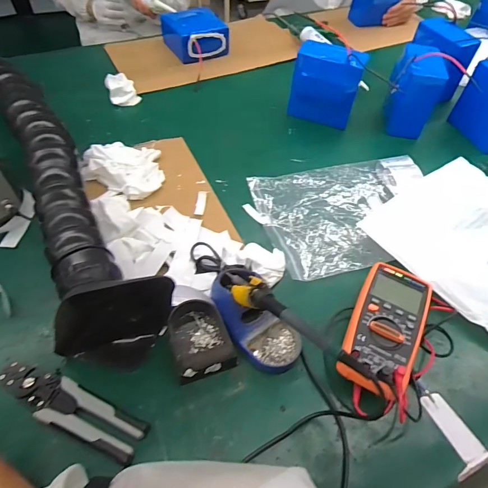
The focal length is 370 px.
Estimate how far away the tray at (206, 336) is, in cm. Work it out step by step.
Opposite edges: (185, 301), (211, 375)
Real span ≈ 10.6 cm
Apparent span = √((211 - 185)² + (375 - 301)²) = 78 px
Distance = focal length × real span / apparent span = 370 × 10.6 / 78 = 50.3 cm
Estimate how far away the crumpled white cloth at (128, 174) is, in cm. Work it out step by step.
Opposite edges: (81, 162), (165, 179)
Real span ≈ 16.9 cm
Apparent span = √((165 - 81)² + (179 - 162)²) = 86 px
Distance = focal length × real span / apparent span = 370 × 16.9 / 86 = 72.7 cm
